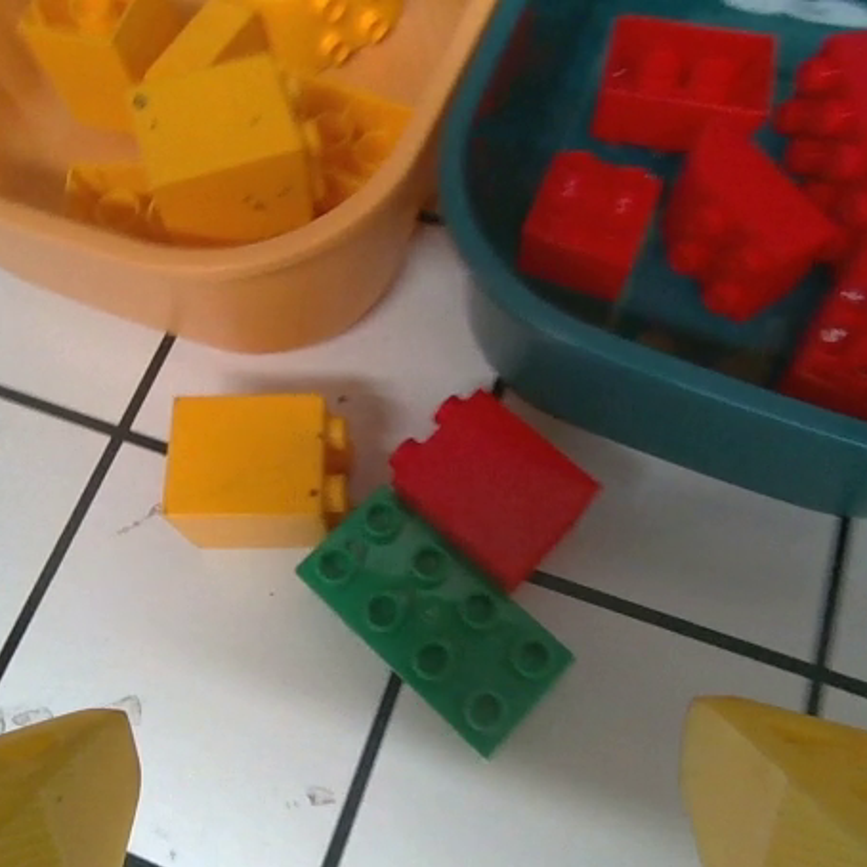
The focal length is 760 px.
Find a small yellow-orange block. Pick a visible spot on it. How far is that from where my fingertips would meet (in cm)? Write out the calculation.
Where the fingertips would meet: pixel (403, 744), depth ~ 9.3 cm
Small yellow-orange block: pixel (251, 474), depth ~ 18.1 cm
Forward = object depth - fingertip depth = 18.1 - 9.3 = 8.8 cm
Right of the fingertips ~ -3.5 cm
Down from the fingertips ~ -3.2 cm
Straight-line distance = sqrt(forward**2 + right**2 + down**2) = sqrt(8.8**2 + (-3.5)**2 + (-3.2)**2) = 10.0 cm
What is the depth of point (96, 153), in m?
0.252
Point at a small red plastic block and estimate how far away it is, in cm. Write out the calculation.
Location: (491, 487)
Edges: (434, 432), (558, 543)
Size in pixels = sqrt((558 - 434)**2 + (543 - 432)**2) = 166 px
True size ~ 3.9 cm
Distance from the camera = focal length * true size / size in pixels = 760 * 3.9 / 166 = 17.9 cm
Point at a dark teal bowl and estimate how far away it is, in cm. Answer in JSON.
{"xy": [676, 411], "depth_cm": 16.4}
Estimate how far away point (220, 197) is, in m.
0.189
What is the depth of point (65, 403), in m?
0.225
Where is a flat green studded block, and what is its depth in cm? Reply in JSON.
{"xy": [436, 621], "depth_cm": 17.7}
